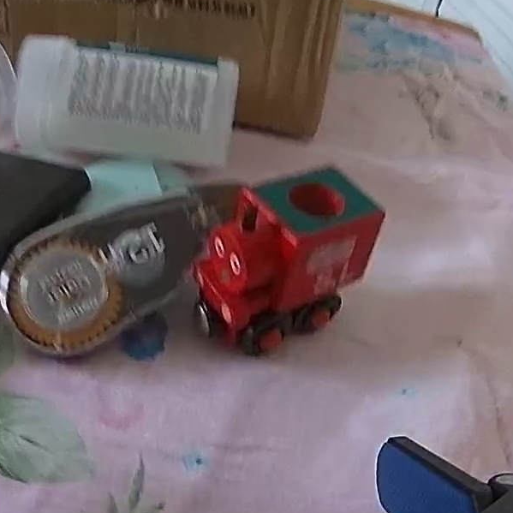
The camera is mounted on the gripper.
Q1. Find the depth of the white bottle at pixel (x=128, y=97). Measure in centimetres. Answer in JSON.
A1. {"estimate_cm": 22.7}

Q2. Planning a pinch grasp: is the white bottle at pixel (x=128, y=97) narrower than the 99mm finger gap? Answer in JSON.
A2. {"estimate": true}

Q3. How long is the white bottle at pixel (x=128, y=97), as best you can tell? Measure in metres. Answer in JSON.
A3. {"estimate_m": 0.082}

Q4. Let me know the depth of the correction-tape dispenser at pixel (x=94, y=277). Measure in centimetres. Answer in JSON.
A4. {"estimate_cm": 19.5}

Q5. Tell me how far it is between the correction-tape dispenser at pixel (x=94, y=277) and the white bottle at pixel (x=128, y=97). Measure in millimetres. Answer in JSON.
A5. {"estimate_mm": 74}

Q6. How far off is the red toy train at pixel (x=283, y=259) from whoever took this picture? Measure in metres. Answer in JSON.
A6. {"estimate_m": 0.179}

